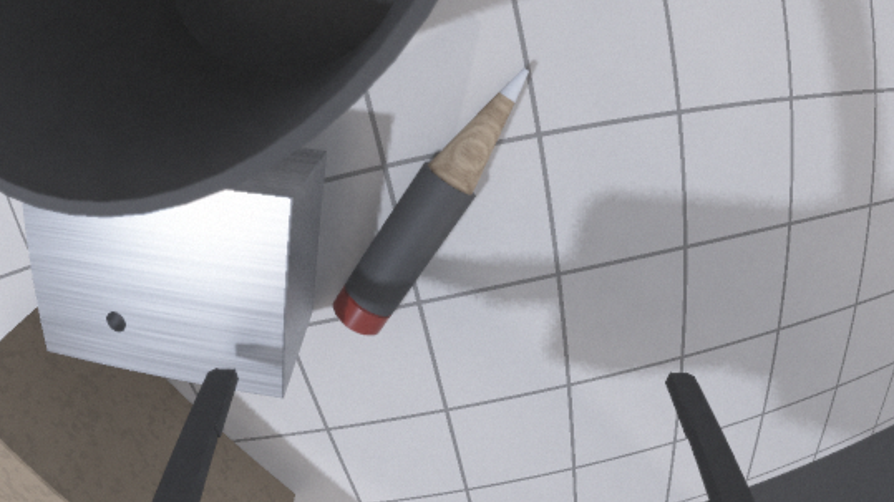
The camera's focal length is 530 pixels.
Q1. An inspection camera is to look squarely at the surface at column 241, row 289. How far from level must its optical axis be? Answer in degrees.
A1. approximately 90°

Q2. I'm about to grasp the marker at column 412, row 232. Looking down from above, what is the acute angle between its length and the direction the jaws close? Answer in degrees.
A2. approximately 58°

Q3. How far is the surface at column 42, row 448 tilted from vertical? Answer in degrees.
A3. approximately 0°

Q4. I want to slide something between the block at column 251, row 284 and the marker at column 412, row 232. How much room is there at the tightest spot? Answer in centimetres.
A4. approximately 0.8 cm

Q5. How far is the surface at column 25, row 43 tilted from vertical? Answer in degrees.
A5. approximately 5°

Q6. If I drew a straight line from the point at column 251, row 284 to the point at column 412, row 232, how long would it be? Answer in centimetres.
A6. approximately 5.0 cm

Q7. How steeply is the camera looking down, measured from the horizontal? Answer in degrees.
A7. approximately 67°

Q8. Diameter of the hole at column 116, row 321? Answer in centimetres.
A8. approximately 0.6 cm

